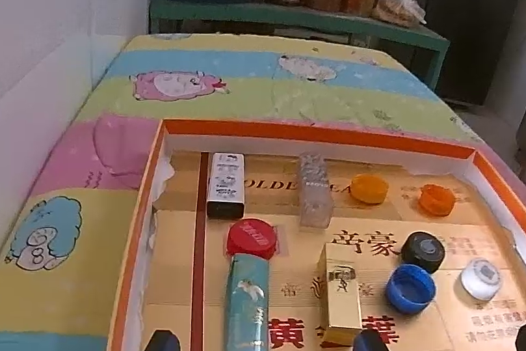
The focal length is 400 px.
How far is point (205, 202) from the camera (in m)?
0.28
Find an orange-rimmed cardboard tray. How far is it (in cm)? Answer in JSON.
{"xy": [521, 219], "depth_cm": 29.0}
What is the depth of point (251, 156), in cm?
33.6
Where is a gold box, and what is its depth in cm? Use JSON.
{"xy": [341, 292], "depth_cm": 21.2}
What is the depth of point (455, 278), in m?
0.26
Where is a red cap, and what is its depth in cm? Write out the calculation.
Location: (251, 238)
Edge pixels: (227, 236), (277, 240)
Apparent span = √((277 - 227)² + (240 - 236)²) = 50 px
True span ≈ 3.1 cm
Depth = focal length × true span / apparent span = 400 × 3.1 / 50 = 24.8 cm
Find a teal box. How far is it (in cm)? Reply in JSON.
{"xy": [248, 316], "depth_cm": 19.9}
